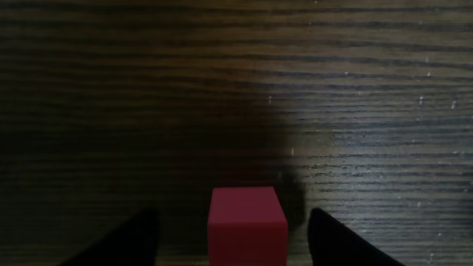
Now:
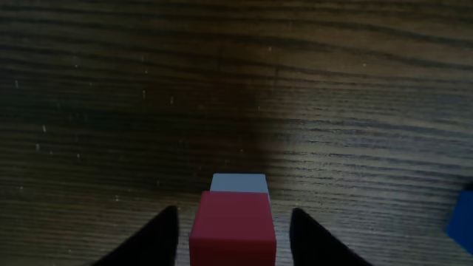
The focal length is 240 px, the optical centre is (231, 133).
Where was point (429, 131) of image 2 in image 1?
out of view
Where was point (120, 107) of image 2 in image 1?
[389, 118]
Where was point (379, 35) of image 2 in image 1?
out of view
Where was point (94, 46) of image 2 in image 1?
[368, 49]
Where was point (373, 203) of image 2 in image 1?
out of view
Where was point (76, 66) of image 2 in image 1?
[344, 73]
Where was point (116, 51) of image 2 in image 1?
[394, 52]
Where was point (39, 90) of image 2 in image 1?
[294, 105]
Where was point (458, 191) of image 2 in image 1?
out of view
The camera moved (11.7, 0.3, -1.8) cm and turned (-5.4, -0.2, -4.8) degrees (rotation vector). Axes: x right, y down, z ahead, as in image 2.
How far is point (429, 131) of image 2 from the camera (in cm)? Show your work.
In image 1: out of view, so can't triangulate
Depth by eye ≈ 11.1 cm
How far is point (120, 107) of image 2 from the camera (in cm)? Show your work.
In image 1: (389, 118)
Lens distortion: small
Without the rotation = (389, 118) rotated by (5.4, 0.2, 4.8) degrees = (393, 109)
Disparity in x = 393 - 120 = 273 px
Pixels from centre = 393 - 231 = 162 px
Depth = (focal length × move right - pixels from centre × move ahead) / disparity = (240 × 11.7 - 162 × (-1.8)) / 273 = (2808 - (-291.6)) / 273 = 3099.6 / 273 = 11.4 cm
